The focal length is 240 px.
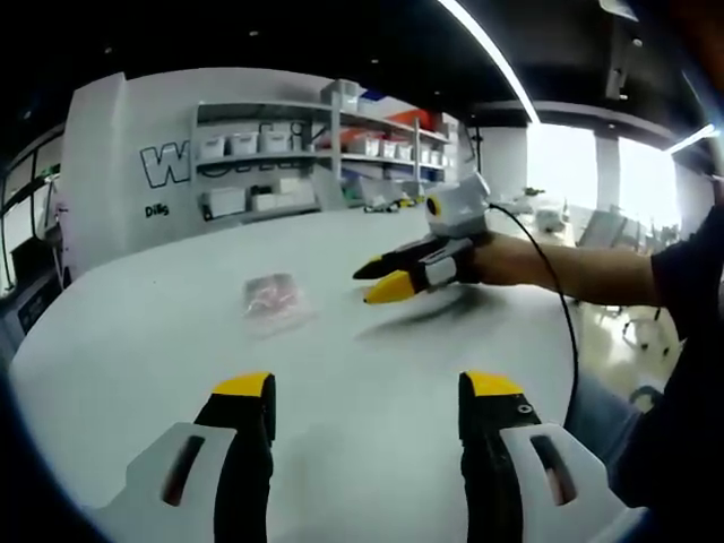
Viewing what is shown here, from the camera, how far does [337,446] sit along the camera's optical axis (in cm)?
12.1

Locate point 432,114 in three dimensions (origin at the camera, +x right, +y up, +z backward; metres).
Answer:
(1.223, 2.918, -3.663)

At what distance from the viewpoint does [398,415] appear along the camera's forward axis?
14.4 cm

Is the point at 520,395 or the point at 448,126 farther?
the point at 448,126

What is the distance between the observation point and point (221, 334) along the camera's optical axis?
0.231 metres

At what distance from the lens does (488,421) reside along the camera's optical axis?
6.8 centimetres

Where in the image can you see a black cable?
[569,326]

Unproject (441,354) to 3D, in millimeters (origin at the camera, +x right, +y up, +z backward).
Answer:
(69, -77, -205)

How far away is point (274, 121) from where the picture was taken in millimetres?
2207

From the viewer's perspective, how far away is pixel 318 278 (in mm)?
383

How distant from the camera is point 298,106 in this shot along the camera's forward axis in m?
1.964

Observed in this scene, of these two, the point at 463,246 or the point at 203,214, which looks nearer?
the point at 463,246

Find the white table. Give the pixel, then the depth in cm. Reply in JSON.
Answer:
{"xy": [373, 351], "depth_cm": 21.4}

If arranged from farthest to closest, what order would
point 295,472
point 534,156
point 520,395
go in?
point 534,156
point 295,472
point 520,395

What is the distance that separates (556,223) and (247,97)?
118.68 inches

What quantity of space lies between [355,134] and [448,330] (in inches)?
128.47

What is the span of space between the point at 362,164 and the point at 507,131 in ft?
10.953

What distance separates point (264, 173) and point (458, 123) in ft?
12.883

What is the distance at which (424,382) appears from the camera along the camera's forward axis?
173 mm

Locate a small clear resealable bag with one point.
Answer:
[272,296]
